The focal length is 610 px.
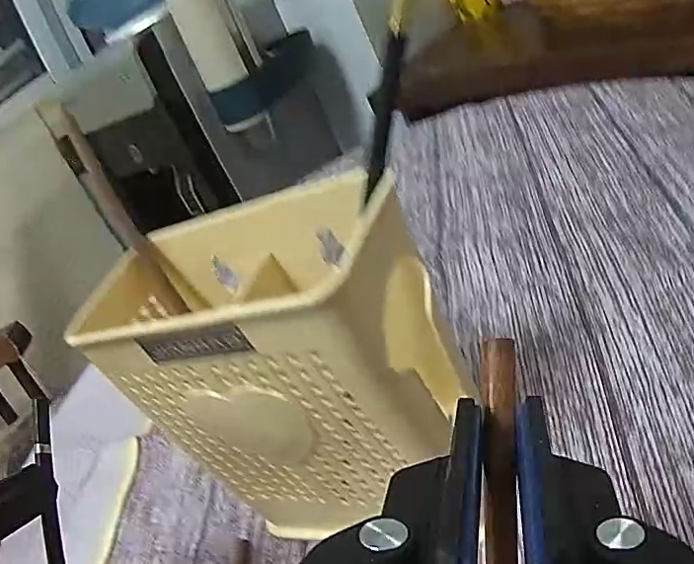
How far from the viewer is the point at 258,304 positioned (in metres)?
0.179

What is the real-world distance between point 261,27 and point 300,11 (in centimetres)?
7.0

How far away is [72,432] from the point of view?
49.8cm

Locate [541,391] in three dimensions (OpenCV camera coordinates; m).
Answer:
(0.099, 0.057, 0.298)

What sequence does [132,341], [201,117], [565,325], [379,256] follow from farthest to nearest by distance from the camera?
[201,117]
[565,325]
[132,341]
[379,256]

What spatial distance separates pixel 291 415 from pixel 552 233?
25.8 centimetres

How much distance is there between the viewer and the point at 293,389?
20.5 cm

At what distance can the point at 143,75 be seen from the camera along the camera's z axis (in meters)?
0.800

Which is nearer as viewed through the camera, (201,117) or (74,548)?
(74,548)

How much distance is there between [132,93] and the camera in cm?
83.8

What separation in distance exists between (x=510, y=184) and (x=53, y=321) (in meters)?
0.889

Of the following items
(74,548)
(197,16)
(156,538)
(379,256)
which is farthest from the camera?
(197,16)

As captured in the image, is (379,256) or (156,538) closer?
(379,256)

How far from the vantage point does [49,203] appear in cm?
102.0

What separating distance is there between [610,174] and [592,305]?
14.8 centimetres

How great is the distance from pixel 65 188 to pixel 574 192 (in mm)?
939

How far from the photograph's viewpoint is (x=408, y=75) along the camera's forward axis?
34.64 inches

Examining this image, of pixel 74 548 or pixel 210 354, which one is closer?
pixel 210 354

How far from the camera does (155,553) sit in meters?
0.340

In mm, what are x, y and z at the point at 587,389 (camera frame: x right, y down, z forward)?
(118, 55, 282)

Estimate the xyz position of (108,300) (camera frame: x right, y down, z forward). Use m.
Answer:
(-0.109, 0.009, 0.260)

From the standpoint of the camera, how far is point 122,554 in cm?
35.2

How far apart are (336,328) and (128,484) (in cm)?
30.9
